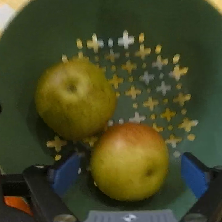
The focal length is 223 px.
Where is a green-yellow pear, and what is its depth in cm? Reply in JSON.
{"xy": [75, 98], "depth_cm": 14.4}
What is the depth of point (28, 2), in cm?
13.7
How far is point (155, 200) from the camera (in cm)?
16.1
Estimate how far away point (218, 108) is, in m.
0.18
